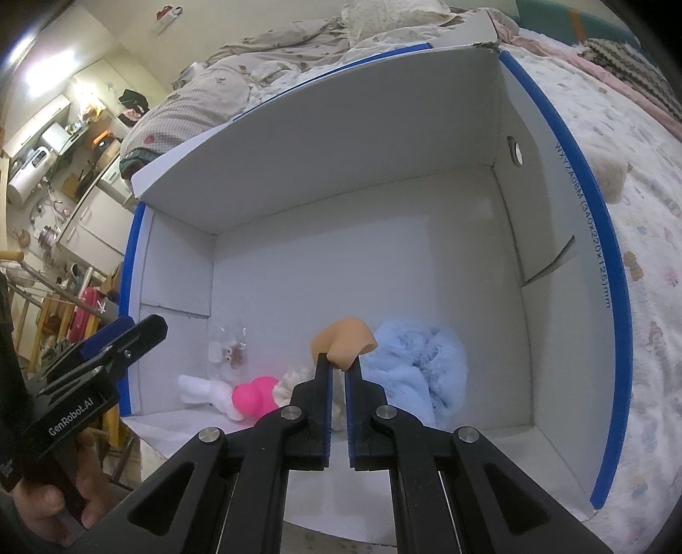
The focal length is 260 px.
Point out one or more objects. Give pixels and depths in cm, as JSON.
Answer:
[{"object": "pink toy", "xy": [252, 399], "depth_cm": 20.1}, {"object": "peach squishy", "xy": [343, 339], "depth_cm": 12.2}, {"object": "box", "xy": [490, 264], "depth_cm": 17.2}]

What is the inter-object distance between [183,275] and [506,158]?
32.9 cm

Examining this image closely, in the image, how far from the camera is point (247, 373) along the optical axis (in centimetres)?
24.5

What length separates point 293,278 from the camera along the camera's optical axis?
244mm

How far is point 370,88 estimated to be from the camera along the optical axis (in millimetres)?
121

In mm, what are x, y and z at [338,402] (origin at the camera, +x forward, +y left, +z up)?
(139, 1, -60)

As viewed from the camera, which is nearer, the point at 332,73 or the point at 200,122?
the point at 332,73

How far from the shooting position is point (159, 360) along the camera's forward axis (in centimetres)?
21.4

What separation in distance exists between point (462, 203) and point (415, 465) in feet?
0.642

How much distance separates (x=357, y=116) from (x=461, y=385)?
184 millimetres

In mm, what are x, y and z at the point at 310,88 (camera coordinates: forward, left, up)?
(121, 17, 124)

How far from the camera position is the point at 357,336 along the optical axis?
0.123m

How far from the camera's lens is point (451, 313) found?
0.591ft

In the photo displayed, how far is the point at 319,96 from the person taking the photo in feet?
0.418

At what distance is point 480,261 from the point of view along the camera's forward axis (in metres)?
0.176

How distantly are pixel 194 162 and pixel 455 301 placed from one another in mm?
235

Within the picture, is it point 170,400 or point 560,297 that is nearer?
point 560,297

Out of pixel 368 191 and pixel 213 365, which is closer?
pixel 368 191
